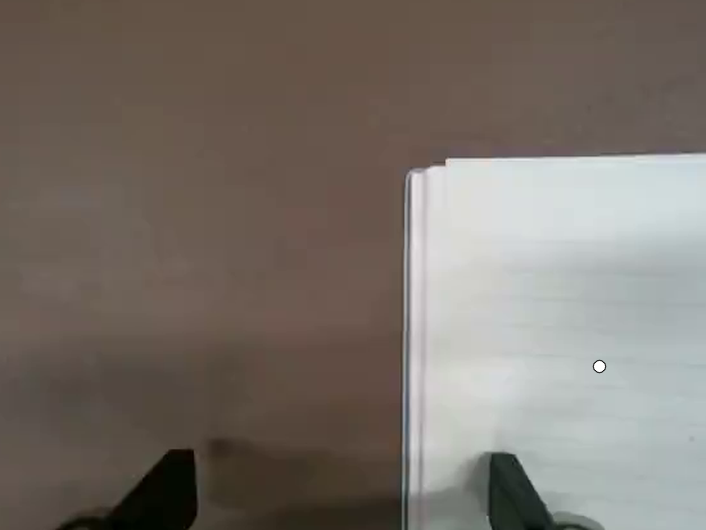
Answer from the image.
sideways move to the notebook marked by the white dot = right: 3 inches
